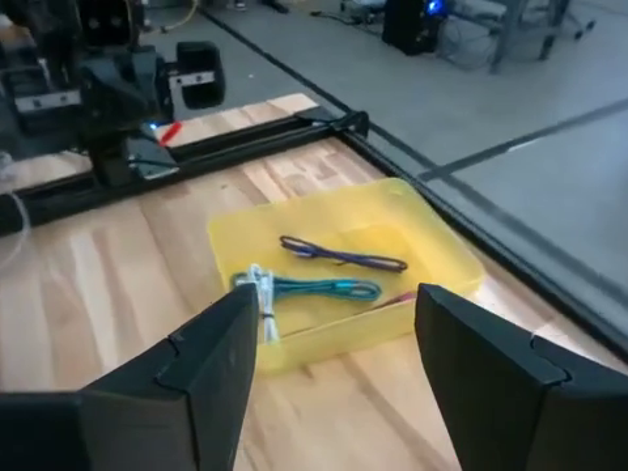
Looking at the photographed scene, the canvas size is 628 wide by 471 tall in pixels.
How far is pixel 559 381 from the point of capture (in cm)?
6.2

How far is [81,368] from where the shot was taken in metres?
0.407

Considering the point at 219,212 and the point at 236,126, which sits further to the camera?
the point at 236,126

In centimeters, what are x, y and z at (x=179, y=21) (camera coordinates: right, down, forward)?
(-114.9, -183.3, 359.6)

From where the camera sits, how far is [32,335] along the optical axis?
1.418 ft

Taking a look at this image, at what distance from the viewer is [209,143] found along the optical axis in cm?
68.8

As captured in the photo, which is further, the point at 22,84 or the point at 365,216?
the point at 365,216

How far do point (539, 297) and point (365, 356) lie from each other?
220mm

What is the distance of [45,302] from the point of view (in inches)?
18.27

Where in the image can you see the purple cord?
(347, 255)

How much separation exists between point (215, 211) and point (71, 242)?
0.186 metres

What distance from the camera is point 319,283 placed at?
47.8 cm

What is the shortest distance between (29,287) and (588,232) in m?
2.096

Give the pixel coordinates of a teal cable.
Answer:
(325, 291)

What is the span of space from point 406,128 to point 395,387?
2.319m

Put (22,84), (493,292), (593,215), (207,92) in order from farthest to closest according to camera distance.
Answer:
(593,215)
(493,292)
(207,92)
(22,84)

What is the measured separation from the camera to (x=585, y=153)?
2371 millimetres

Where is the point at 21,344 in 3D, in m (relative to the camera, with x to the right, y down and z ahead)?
(-0.298, 0.111, 0.424)

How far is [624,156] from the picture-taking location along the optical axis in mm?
2351
